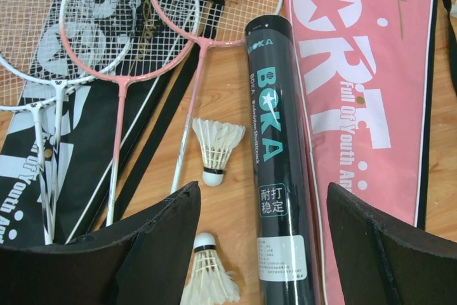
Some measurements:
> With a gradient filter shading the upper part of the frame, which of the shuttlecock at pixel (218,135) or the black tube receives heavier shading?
the shuttlecock
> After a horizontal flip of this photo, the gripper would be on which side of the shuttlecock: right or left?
left
